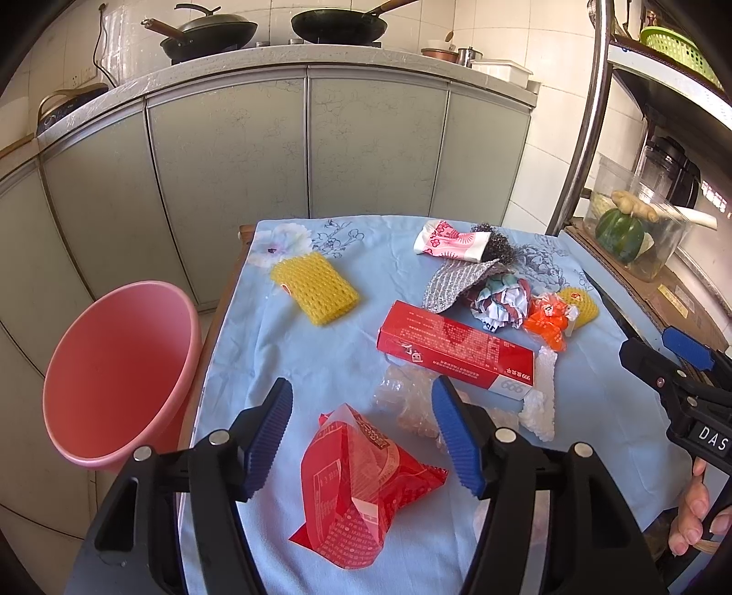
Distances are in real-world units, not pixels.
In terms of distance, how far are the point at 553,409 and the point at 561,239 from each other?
382mm

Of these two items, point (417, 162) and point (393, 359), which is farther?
point (417, 162)

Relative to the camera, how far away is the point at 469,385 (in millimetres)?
219

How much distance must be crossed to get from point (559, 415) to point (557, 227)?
0.390 meters

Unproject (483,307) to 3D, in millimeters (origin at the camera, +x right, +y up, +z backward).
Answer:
(110, 3, -245)

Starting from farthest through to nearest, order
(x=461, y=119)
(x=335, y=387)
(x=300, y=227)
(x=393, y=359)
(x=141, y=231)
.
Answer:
(x=461, y=119), (x=141, y=231), (x=300, y=227), (x=393, y=359), (x=335, y=387)

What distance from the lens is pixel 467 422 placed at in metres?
0.082

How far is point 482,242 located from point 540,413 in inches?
7.53

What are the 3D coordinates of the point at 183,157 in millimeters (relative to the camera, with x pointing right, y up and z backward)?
(-435, 369, -501)

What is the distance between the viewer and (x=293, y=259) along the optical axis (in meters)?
0.280

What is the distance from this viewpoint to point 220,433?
7.3 centimetres

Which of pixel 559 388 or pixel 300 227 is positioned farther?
pixel 300 227

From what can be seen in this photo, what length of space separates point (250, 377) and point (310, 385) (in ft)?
0.162

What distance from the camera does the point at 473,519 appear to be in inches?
5.46

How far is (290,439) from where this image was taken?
0.582ft

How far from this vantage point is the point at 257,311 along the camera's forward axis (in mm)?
258

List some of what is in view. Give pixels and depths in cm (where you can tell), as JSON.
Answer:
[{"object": "pink bin", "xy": [114, 371]}, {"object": "blue cloth table", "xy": [320, 361], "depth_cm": 22.7}, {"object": "red box", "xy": [452, 350], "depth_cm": 21.3}, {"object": "red snack wrapper", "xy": [361, 485], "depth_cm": 11.0}]

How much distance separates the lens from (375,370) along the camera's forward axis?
0.737 feet
